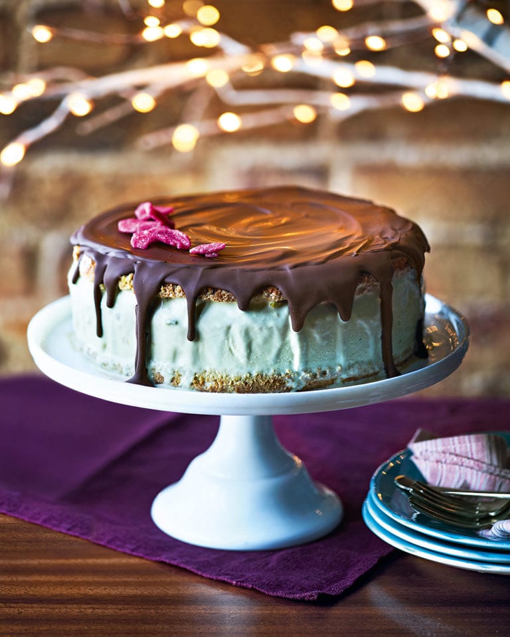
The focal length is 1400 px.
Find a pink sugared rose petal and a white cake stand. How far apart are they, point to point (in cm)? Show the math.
Pink sugared rose petal: at (161, 237), depth ≈ 90.1 cm
White cake stand: at (247, 438), depth ≈ 94.4 cm
Difference across the image ≈ 14.5 cm
Depth difference = 94.4 - 90.1 = 4.3 cm
Straight-line distance = √(difference across the image² + depth difference²) = √(14.5² + 4.3²) = 15.1 cm
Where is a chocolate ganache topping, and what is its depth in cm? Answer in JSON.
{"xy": [257, 255], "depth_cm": 87.8}
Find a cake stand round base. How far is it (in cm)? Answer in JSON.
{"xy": [247, 493], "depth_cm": 93.2}
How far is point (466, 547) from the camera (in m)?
0.845
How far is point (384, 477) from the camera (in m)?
0.916
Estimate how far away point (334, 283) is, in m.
0.851
